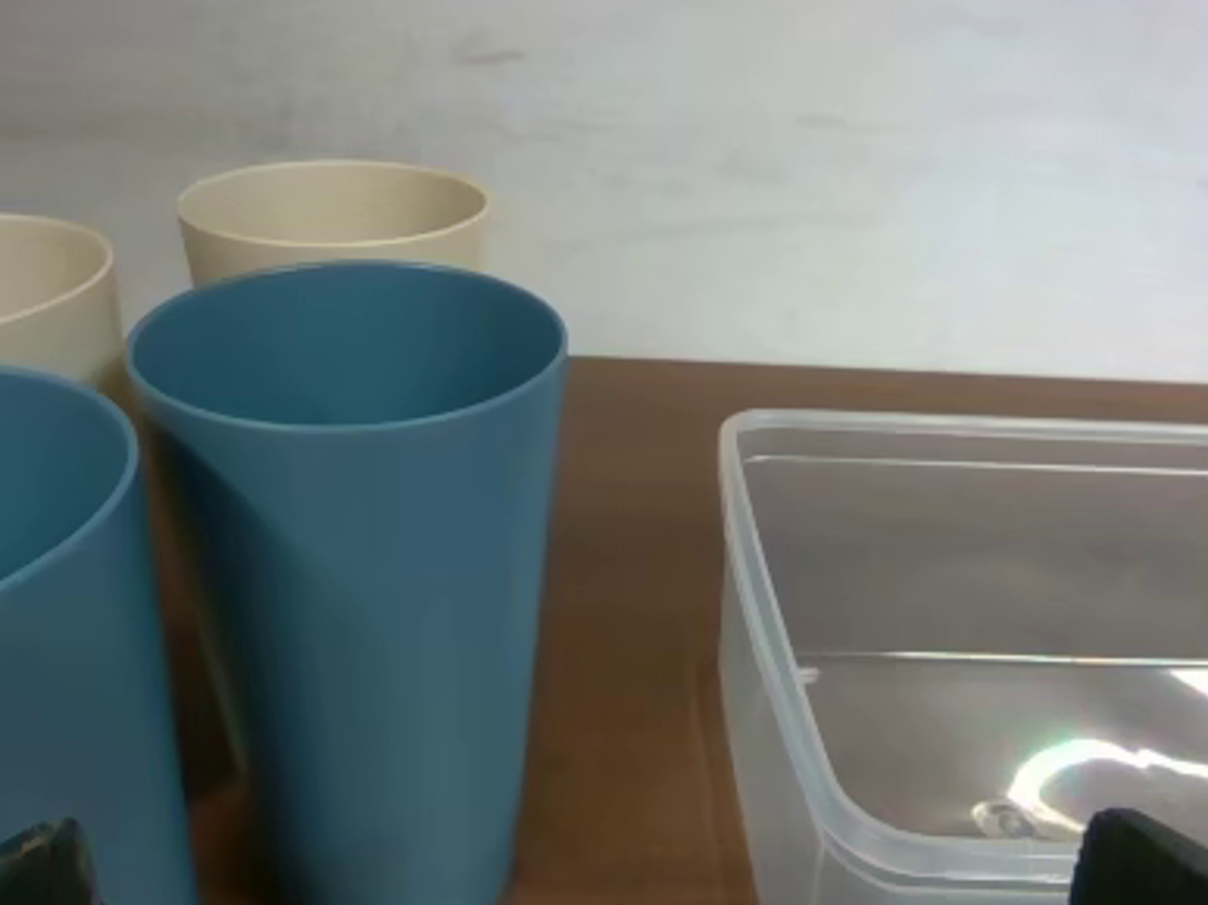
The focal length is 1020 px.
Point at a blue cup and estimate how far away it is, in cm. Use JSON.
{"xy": [351, 382], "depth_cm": 25.9}
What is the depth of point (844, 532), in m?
0.356
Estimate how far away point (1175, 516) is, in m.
0.357
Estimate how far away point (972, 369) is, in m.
0.633
